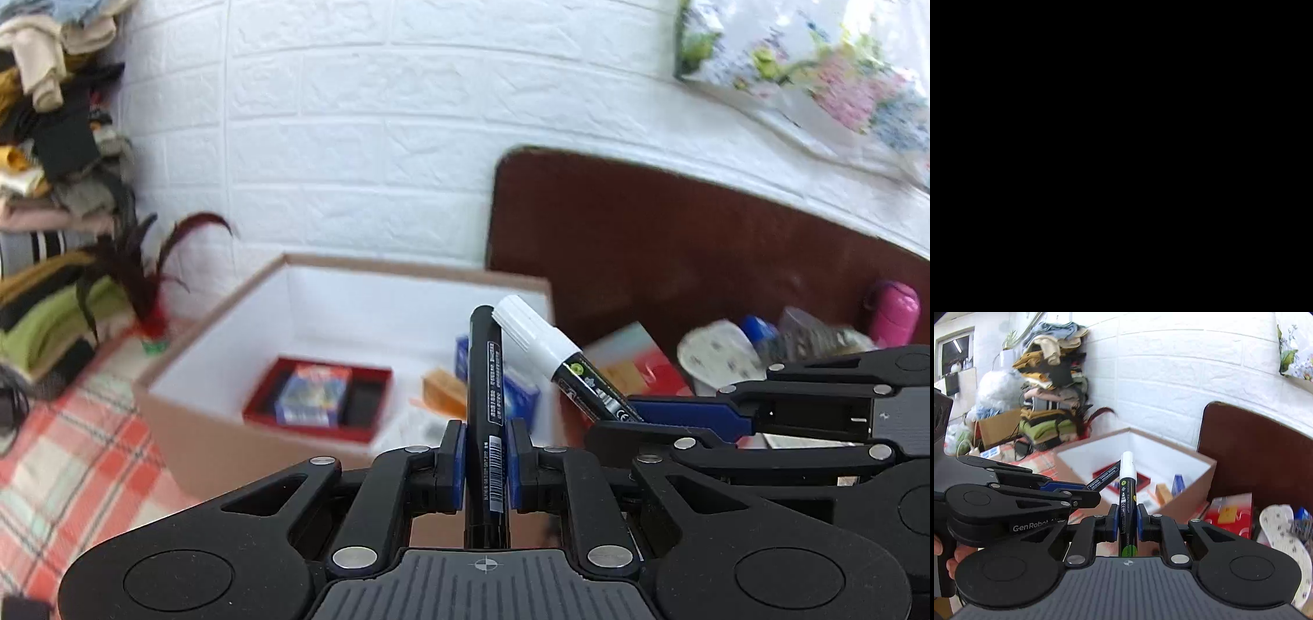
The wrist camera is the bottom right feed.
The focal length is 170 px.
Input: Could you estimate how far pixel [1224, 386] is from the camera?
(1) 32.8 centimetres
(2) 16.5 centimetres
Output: (1) 32.8 centimetres
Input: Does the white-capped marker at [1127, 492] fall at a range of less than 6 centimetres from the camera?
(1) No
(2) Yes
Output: (1) No
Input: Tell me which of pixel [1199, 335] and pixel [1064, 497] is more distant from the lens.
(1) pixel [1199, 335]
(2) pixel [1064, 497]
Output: (1) pixel [1199, 335]
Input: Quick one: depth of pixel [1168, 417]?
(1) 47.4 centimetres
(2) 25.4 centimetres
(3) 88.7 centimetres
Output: (1) 47.4 centimetres
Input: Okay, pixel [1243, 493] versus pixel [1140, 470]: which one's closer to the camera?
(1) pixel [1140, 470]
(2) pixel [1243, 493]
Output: (2) pixel [1243, 493]
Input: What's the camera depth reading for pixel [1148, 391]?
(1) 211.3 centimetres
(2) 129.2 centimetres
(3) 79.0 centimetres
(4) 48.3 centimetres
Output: (4) 48.3 centimetres
